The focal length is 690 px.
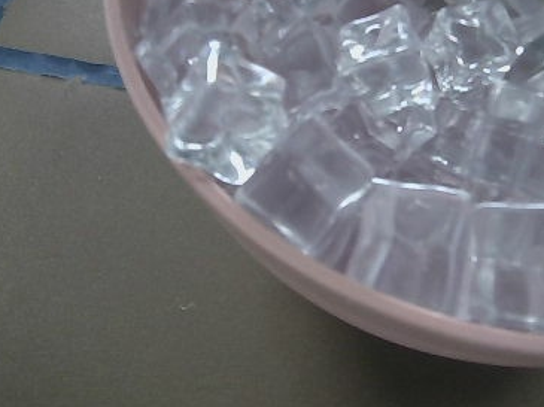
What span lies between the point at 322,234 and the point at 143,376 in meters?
0.10

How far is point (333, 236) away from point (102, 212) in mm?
121

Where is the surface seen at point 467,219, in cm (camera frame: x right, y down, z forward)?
(4.2, 0.4, 14.6)

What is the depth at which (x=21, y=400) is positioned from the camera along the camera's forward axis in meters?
0.22

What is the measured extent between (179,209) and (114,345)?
49 mm

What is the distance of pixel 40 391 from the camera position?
0.712ft

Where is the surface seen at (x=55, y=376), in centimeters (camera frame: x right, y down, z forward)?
(-6.4, 5.1, 21.9)

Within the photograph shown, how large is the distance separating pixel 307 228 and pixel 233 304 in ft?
0.29

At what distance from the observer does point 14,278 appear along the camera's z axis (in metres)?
0.23

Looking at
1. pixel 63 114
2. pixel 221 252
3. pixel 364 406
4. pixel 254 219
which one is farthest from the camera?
pixel 63 114

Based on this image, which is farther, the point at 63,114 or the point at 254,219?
the point at 63,114

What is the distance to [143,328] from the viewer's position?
22.5 centimetres

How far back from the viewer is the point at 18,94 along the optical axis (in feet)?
0.87

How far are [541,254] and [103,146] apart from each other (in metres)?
0.16

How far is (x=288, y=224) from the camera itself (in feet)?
0.47

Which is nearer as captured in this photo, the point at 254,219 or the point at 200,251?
the point at 254,219

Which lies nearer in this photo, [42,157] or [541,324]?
[541,324]

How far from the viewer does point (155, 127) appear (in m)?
0.14

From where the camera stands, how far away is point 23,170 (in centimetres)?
25.1

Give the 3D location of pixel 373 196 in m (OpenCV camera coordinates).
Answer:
(0.022, -0.002, 0.149)

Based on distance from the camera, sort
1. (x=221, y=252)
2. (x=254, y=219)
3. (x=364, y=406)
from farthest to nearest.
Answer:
(x=221, y=252) → (x=364, y=406) → (x=254, y=219)

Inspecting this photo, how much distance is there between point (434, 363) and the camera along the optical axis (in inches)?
8.55

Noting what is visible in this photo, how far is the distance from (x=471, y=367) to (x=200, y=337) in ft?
0.28
